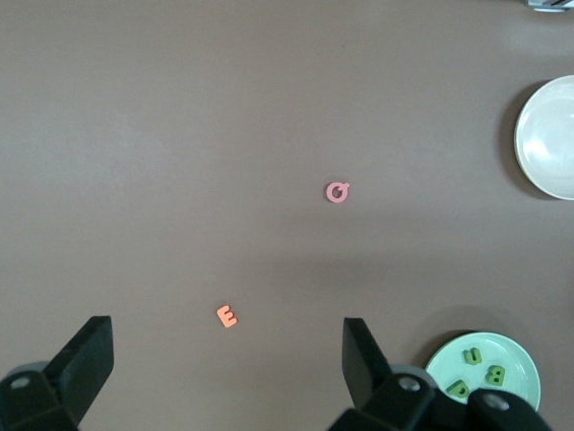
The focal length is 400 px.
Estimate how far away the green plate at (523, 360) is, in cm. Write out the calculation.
True span ≈ 18.0 cm
Opposite edges: (427, 363), (538, 374)
Span in pixels = √((538 - 427)² + (374 - 363)²) = 112 px
Depth = focal length · true span / span in pixels = 400 · 18.0 / 112 = 64.3 cm
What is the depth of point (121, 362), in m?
0.62
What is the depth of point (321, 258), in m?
0.63
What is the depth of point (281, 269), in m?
0.63
